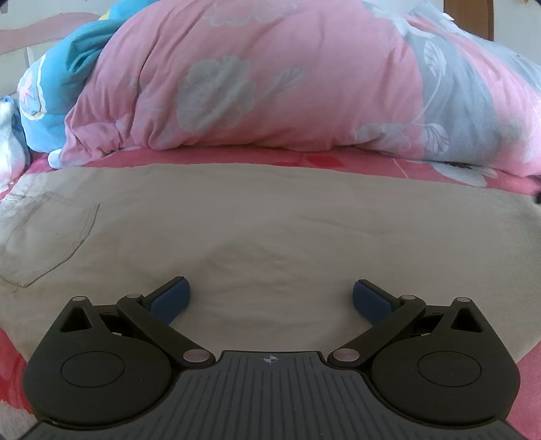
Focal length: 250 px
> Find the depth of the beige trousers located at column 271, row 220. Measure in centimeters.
about 19.5 centimeters
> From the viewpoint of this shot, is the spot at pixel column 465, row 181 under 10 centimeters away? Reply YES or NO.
NO
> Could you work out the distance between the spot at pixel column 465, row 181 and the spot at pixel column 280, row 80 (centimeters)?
about 29.2 centimeters
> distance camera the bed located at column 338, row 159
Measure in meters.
about 0.318 meters
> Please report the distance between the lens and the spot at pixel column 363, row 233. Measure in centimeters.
about 18.5 centimeters
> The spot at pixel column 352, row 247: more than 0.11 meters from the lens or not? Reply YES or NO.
YES
